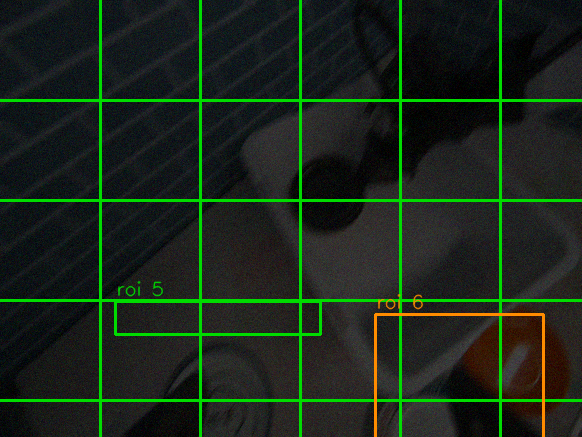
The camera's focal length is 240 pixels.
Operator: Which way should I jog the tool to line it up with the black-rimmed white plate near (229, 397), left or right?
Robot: left
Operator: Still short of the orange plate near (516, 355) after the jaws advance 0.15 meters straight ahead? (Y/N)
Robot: Y
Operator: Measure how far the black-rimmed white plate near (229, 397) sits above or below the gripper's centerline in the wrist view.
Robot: 0.303 meters down
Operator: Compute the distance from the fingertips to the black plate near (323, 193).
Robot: roughly 0.431 meters
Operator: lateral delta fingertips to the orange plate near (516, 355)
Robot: 0.309 meters right
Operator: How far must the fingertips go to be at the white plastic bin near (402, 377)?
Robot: roughly 0.211 meters
